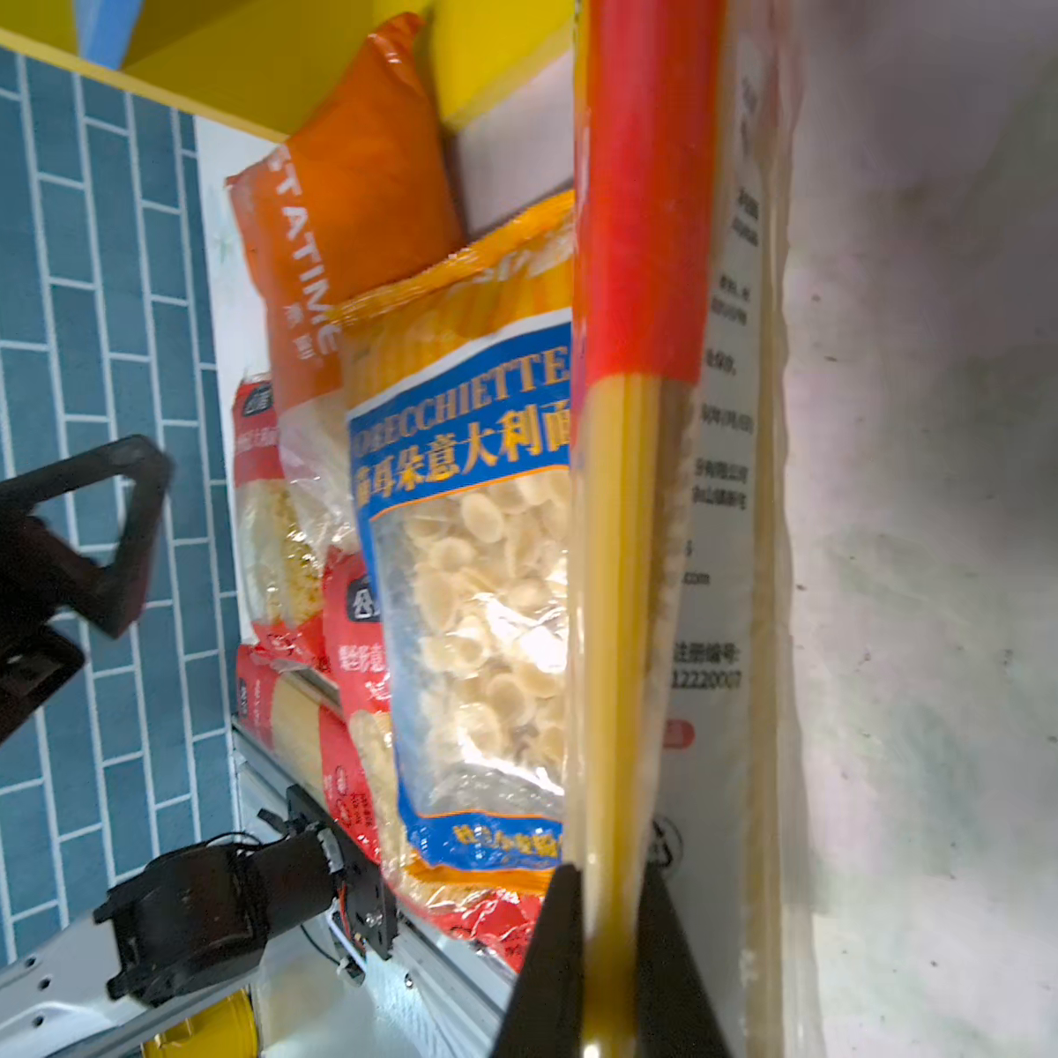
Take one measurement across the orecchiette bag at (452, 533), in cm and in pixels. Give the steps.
Real span ≈ 25.6 cm
Endpoints: (449, 882), (456, 254)
Span in pixels = √((456 − 449)² + (882 − 254)²) = 628 px
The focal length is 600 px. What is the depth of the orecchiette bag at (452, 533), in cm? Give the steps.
Distance = focal length × real span ÷ span in pixels = 600 × 25.6 ÷ 628 = 24.5 cm
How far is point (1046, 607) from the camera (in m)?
0.157
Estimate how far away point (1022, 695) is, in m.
0.162
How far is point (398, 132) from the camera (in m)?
0.282
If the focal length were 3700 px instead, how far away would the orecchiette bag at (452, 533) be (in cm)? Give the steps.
Distance = focal length × real span ÷ span in pixels = 3700 × 25.6 ÷ 628 = 150.8 cm
